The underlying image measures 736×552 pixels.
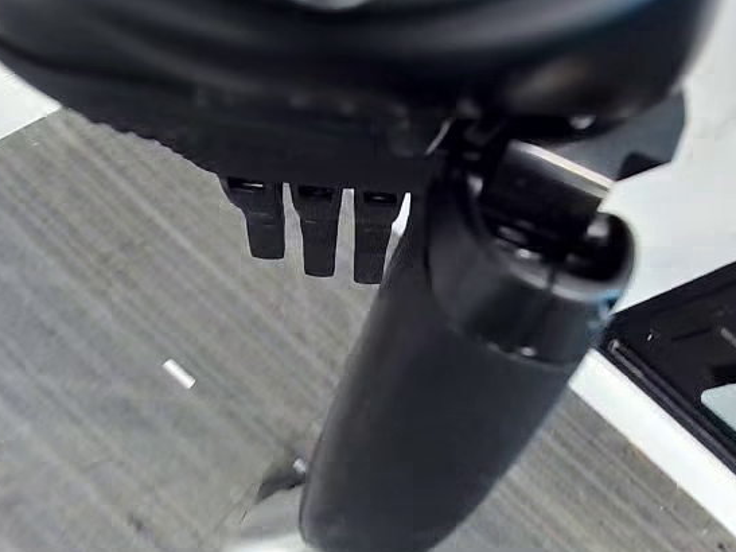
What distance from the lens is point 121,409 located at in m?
0.56

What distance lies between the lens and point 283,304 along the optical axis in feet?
2.10

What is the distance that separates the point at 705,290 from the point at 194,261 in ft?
2.17

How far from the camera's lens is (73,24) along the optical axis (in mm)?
51

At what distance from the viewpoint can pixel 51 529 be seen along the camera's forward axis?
19.81 inches

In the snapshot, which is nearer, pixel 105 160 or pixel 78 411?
pixel 78 411

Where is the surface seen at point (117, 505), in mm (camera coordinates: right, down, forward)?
(-313, 287, 522)

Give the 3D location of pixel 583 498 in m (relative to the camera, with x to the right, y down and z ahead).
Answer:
(0.331, 0.343, 0.608)

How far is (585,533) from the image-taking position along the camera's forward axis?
1.940ft

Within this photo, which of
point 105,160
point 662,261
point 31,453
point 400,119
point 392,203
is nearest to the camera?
point 400,119

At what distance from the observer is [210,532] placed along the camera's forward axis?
1.724 feet

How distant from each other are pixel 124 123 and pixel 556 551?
0.74m

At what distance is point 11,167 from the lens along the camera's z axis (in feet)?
2.12

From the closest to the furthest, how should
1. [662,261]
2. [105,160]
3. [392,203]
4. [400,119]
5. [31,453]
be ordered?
[400,119]
[392,203]
[662,261]
[31,453]
[105,160]

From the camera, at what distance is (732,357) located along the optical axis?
448 millimetres

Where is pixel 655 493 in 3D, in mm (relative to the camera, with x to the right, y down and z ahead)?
(461, 348, 626)

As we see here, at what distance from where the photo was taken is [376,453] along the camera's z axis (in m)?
0.08

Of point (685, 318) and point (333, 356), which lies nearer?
point (685, 318)

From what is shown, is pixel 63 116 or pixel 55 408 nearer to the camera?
pixel 55 408

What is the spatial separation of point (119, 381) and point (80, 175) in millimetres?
329

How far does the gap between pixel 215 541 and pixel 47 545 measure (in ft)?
0.63

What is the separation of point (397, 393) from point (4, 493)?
0.67 metres

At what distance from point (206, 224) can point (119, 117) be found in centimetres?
64.2
